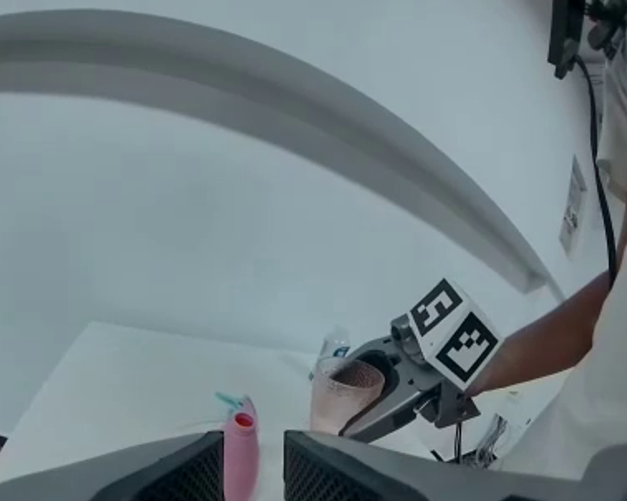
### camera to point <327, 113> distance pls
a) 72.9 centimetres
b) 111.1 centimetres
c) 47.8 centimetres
a) 72.9 centimetres

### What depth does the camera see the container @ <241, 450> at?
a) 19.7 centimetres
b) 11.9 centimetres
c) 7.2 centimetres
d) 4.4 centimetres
a) 19.7 centimetres

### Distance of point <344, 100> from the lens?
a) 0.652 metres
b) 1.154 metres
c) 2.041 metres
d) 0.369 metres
a) 0.652 metres

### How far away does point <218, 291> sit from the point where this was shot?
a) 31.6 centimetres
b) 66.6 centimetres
b) 66.6 centimetres

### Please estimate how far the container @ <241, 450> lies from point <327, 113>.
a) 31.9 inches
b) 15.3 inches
a) 31.9 inches

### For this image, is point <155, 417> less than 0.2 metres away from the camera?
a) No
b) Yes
a) No

